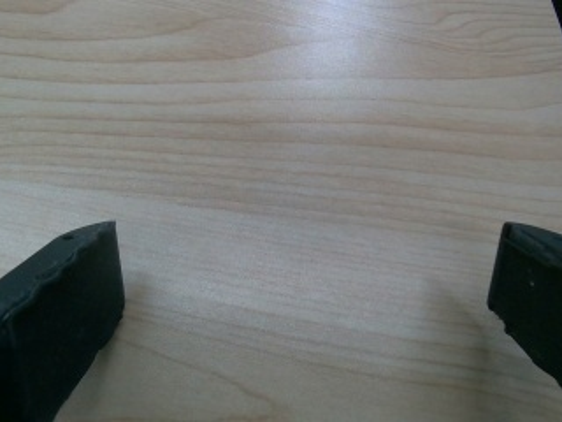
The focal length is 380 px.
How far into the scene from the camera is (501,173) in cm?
12.5

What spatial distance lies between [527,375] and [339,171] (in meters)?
0.073

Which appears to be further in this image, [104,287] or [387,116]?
[387,116]

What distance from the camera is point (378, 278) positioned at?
4.11 inches

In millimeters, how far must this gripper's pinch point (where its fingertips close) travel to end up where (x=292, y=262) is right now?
10

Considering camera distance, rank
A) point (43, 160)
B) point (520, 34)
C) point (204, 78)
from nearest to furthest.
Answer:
point (43, 160), point (204, 78), point (520, 34)

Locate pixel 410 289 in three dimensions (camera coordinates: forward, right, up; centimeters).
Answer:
(10.4, 3.5, -2.1)

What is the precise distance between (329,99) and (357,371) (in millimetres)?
88

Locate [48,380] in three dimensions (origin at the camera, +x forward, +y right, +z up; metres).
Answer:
(0.062, -0.039, -0.028)

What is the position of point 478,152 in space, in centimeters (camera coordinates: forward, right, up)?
(12.8, 6.6, 2.0)

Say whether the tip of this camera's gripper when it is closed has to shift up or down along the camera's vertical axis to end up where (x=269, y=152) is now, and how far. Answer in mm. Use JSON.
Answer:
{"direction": "up", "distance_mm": 27}

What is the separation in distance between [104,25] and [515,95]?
15.7cm

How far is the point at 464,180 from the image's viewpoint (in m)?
0.122

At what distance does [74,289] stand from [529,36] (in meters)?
0.189

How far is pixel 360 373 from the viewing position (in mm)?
92

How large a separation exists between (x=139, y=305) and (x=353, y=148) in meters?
0.079

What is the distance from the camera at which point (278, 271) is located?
0.337 feet

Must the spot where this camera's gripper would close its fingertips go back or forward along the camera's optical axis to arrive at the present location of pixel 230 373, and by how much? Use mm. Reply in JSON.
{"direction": "back", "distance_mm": 23}

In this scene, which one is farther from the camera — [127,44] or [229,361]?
[127,44]

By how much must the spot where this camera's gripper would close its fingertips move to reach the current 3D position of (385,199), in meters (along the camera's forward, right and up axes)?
(0.004, 0.025, 0.012)

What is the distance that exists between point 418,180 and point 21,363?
110 mm

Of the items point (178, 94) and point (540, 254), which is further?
point (178, 94)

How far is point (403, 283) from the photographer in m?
0.104

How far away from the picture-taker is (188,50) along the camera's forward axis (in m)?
0.140

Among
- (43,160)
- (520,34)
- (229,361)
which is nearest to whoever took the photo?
(229,361)

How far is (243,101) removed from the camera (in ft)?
0.427

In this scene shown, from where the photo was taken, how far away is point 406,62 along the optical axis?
0.479 feet
